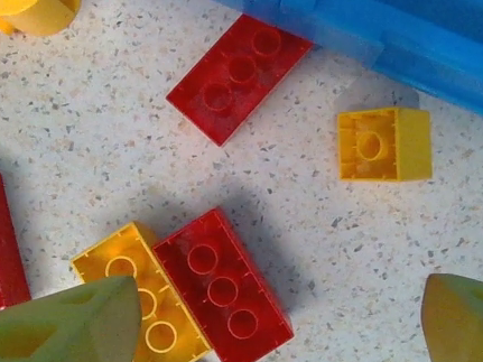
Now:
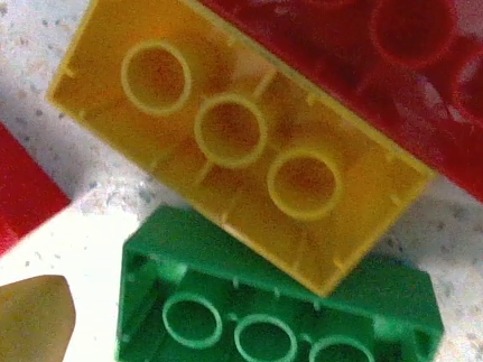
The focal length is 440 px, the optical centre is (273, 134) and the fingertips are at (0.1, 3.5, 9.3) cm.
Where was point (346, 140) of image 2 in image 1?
[185, 323]
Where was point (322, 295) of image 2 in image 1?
out of view
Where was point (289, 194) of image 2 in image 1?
[153, 339]
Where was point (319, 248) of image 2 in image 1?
out of view
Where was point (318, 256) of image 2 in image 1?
out of view
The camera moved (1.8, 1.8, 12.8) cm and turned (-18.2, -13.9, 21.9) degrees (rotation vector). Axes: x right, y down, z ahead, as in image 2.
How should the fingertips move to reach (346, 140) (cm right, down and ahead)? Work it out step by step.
In image 1: (185, 323)
Lens distortion: small
With the camera's turn undone = (185, 323) rotated by (18.2, 13.9, -21.9) degrees = (339, 173)
Shift in y = 173 - 140 = 33 px
Pixels from centre = 173 - 134 = 39 px
Depth = (focal length * move down - pixels from centre * move ahead) / shift = (440 * 1.8 - 39 * 12.8) / 33 = (792 - 499.2) / 33 = 292.8 / 33 = 8.9 cm
Right of the camera = (x - centre x) * depth / focal length = (346 - 273) * 8.9 / 440 = 1.5 cm
Down from the camera = (y - centre y) * depth / focal length = (140 - 134) * 8.9 / 440 = 0.1 cm
From the fingertips = (right, down, depth) - fingertips = (1.5, 0.1, 8.9) - (0.1, 3.5, 9.3) = (1.4, -3.4, -0.4) cm
Between the fingers? no
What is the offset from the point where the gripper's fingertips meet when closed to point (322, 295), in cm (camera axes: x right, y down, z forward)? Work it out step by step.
In image 1: out of view, so can't triangulate
Depth ≈ 8.2 cm
Right of the camera = (x - centre x) * depth / focal length = (322 - 273) * 8.2 / 440 = 0.9 cm
Down from the camera = (y - centre y) * depth / focal length = (295 - 134) * 8.2 / 440 = 3.0 cm
From the fingertips = (right, down, depth) - fingertips = (0.9, 3.0, 8.2) - (0.1, 3.5, 9.3) = (0.8, -0.5, -1.1) cm
Between the fingers? yes
